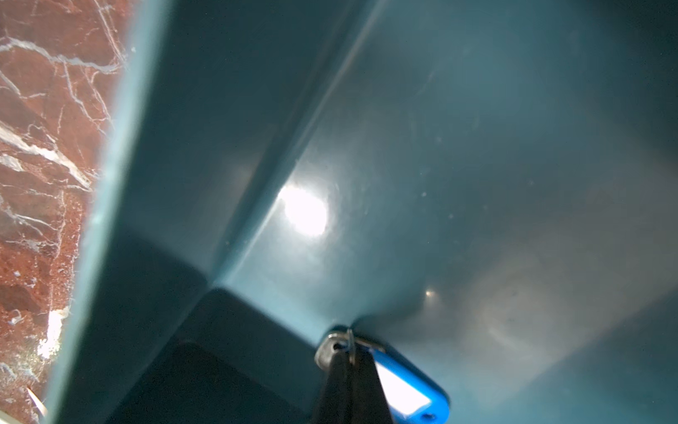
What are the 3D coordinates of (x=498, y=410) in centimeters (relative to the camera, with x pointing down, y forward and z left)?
(6.7, 10.3, -5.8)

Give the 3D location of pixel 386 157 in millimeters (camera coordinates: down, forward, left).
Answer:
(-14, 78, -13)

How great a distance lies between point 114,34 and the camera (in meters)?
0.153

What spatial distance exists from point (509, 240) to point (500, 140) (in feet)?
0.094

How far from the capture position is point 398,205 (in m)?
0.084

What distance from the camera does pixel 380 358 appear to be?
100 millimetres

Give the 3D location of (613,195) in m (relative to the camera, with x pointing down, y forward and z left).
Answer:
(-0.004, 0.069, -0.070)

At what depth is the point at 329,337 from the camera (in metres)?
0.103

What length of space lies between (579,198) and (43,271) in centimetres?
30.6

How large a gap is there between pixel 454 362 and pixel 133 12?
0.215 metres

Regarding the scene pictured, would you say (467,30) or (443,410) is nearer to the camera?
(467,30)

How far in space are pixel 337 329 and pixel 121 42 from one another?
0.586 feet

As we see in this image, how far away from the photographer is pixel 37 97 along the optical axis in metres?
0.170

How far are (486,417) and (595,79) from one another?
10.8 cm

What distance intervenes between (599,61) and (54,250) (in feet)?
0.960

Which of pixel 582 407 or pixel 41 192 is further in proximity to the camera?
pixel 41 192

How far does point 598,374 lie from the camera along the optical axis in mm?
90

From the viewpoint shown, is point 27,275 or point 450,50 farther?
point 27,275

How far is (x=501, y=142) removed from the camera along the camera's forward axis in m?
0.069

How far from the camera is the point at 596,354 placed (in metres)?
0.088

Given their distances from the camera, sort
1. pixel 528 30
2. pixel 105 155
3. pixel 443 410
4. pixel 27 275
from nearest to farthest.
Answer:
pixel 528 30 → pixel 443 410 → pixel 105 155 → pixel 27 275

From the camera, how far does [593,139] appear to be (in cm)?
6.5

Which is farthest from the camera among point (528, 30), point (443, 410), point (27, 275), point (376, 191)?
point (27, 275)
